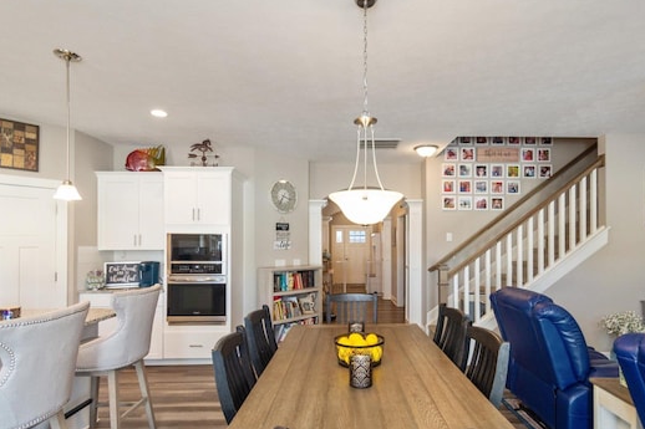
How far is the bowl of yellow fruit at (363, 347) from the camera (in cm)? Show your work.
Edges: (335, 349), (383, 349)
Actual span ≈ 23.6 cm
Span in the image = 383 − 335 = 48 px
Focal length ≈ 370 px
Depth = focal length × actual span ÷ span in the image = 370 × 23.6 ÷ 48 = 181.9 cm
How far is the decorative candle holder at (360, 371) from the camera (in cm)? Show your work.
Edges: (360, 353), (361, 389)
Actual span ≈ 14.9 cm
Span in the image = √((361 − 360)² + (389 − 353)²) = 36 px
Depth = focal length × actual span ÷ span in the image = 370 × 14.9 ÷ 36 = 153.1 cm
